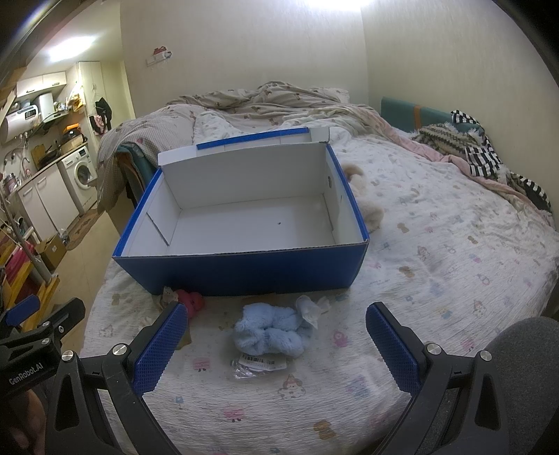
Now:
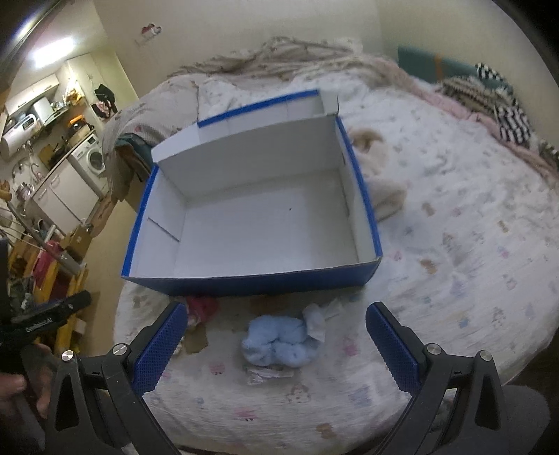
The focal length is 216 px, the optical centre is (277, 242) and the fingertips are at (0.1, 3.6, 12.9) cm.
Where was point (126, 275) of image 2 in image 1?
[118, 256]
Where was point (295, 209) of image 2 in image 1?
[283, 223]
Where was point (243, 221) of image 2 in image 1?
[234, 230]
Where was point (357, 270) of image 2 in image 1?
[345, 261]
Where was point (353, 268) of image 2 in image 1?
[346, 249]
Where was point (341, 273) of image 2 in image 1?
[333, 259]
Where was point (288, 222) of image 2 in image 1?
[277, 232]
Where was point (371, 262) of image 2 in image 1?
[360, 244]
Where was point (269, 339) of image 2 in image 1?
[264, 324]
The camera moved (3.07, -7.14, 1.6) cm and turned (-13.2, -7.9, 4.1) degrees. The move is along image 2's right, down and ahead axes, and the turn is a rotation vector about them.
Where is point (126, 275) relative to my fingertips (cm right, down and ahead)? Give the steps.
In image 1: (118, 256)
Lens distortion: large, but it mostly cancels out here
Corrected for the turn = (118, 256) rotated by (13.2, 7.9, -4.1) degrees = (159, 216)
Disparity in y = 216 - 275 = -59 px
Pixels from centre = 216 - 242 = -26 px
Depth = (focal length · move down - pixels from centre · move ahead) / disparity = (216 · (-7.14) - (-26) · 1.6) / (-59) = (-1542.24 - (-41.6)) / (-59) = -1500.64 / (-59) = 25.4 cm
Right of the camera ≈ -22.0 cm
Down from the camera ≈ 4.7 cm
From the fingertips = (right, down, depth) - fingertips = (-22.0, 4.7, 25.4) - (0.1, 3.6, 12.9) = (-22.1, 1.1, 12.5) cm
If I closed now, would that point be between the fingertips? no
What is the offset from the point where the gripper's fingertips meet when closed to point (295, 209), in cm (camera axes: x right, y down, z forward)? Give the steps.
In image 1: (283, 223)
Lens distortion: small
Corrected for the turn = (283, 223) rotated by (13.2, 7.9, -4.1) degrees = (311, 169)
Disparity in y = 169 - 209 = -40 px
Pixels from centre = 169 - 242 = -73 px
Depth = (focal length · move down - pixels from centre · move ahead) / disparity = (216 · (-7.14) - (-73) · 1.6) / (-40) = (-1542.24 - (-116.8)) / (-40) = -1425.44 / (-40) = 35.6 cm
Right of the camera ≈ 2.8 cm
Down from the camera ≈ -5.6 cm
From the fingertips = (right, down, depth) - fingertips = (2.8, -5.6, 35.6) - (0.1, 3.6, 12.9) = (2.7, -9.2, 22.7) cm
If I closed now, would that point be between the fingertips? no
